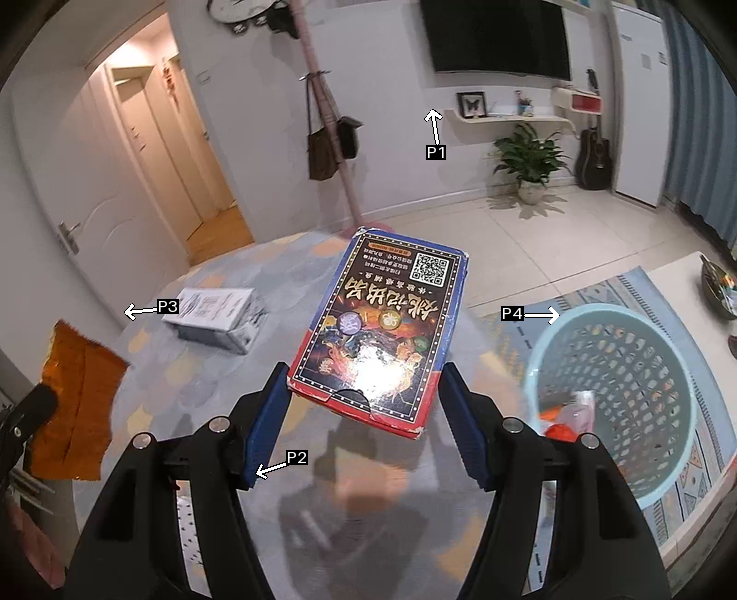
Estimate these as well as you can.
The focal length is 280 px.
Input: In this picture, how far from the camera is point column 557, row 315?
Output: 57.7 cm
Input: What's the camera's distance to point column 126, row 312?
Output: 121.2 cm
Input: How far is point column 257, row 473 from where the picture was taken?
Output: 6.8 cm
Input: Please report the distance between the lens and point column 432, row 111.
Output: 136.3 cm
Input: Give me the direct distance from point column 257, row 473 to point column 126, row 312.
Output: 179.7 cm
